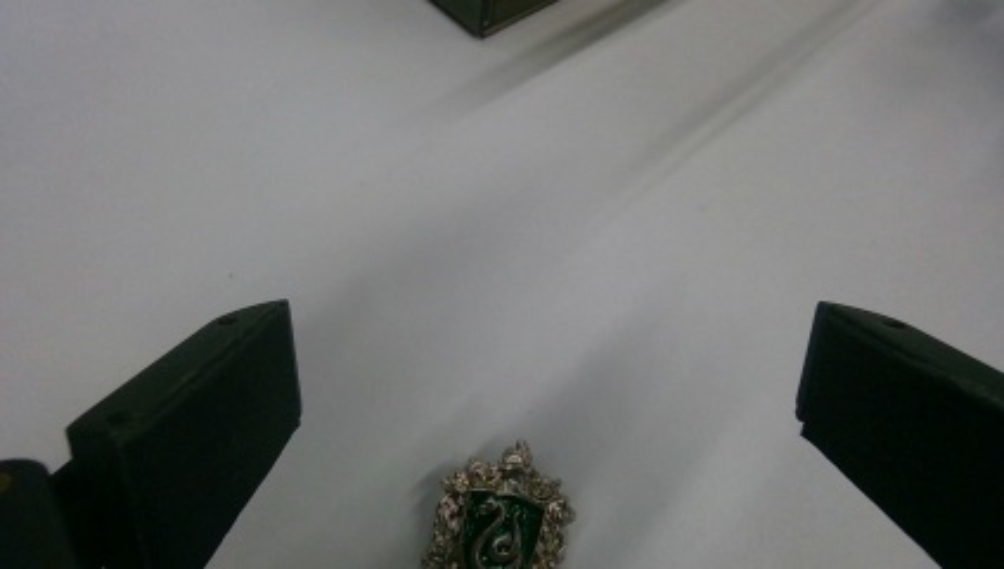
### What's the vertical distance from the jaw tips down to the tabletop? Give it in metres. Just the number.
0.049

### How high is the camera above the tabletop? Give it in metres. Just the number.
0.151

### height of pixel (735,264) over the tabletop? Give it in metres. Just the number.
0.000

